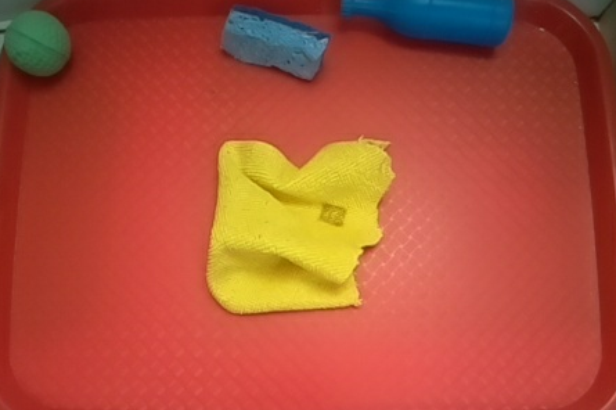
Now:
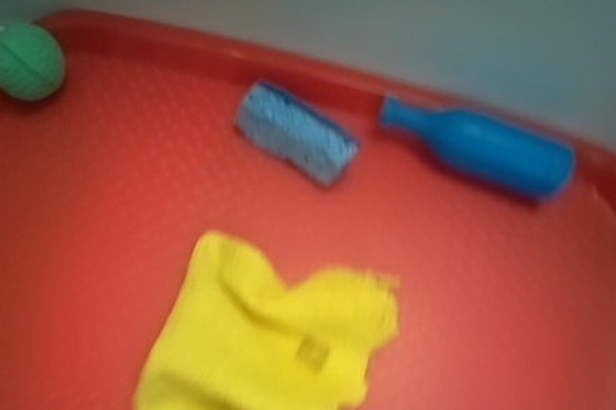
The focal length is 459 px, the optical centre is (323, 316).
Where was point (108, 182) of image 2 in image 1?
[135, 122]
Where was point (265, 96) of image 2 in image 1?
[242, 18]
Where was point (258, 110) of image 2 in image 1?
[239, 31]
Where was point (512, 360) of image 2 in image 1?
[496, 183]
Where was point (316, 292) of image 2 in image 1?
[323, 163]
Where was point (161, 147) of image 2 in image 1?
[168, 83]
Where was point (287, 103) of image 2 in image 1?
[261, 19]
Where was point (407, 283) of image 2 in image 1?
[395, 141]
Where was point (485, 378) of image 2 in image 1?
[476, 202]
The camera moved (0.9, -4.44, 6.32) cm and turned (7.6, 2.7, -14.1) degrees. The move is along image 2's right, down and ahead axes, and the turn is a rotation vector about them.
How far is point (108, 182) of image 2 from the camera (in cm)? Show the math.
In image 1: (135, 122)
Lens distortion: small
Corrected for the turn = (135, 122) rotated by (-7.6, -2.7, 14.1) degrees = (164, 147)
Disparity in x = 164 - 108 = 56 px
Pixels from centre = 164 - 323 = -159 px
Depth = (focal length · move right - pixels from centre · move ahead) / disparity = (459 · 0.9 - (-159) · 6.32) / 56 = (413.1 - (-1004.88)) / 56 = 1417.98 / 56 = 25.3 cm
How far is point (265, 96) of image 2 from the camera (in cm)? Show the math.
In image 1: (242, 18)
Lens distortion: too large to triangulate
Depth by eye ≈ 25.6 cm
